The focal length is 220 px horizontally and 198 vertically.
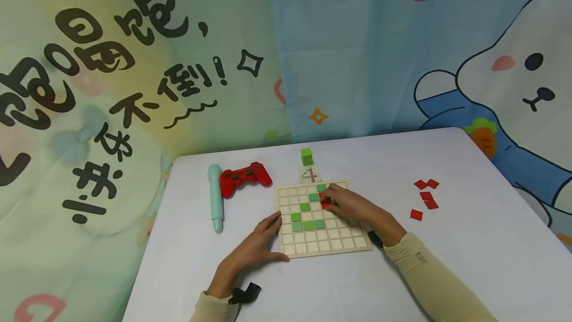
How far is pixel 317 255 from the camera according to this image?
1.728ft

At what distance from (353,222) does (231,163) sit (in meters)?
0.410

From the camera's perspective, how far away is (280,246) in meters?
0.552

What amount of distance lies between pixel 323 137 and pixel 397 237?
0.454 metres

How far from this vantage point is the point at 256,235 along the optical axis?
524 mm

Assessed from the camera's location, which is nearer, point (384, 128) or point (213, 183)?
point (213, 183)

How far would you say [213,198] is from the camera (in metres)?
0.640

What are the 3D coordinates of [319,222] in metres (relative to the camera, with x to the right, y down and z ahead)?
(0.109, 0.178, 0.579)

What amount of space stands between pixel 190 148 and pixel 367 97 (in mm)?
618

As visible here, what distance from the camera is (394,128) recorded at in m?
0.789

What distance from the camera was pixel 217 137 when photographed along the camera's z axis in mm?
767

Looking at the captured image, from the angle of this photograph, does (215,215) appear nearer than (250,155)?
Yes

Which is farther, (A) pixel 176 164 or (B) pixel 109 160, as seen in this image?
(A) pixel 176 164

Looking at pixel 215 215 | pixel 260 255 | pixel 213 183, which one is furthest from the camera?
pixel 213 183

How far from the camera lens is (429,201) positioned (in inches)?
22.44

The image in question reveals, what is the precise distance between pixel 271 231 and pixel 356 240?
211 millimetres

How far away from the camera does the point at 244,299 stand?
0.467m

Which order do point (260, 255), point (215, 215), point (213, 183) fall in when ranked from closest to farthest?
1. point (260, 255)
2. point (215, 215)
3. point (213, 183)

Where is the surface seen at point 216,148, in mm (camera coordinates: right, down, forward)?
(-231, -53, 821)

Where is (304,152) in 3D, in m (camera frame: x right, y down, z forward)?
(0.079, -0.030, 0.665)

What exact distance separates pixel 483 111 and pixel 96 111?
1012mm

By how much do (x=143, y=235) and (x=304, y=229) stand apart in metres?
0.429

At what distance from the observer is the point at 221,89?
2.048ft
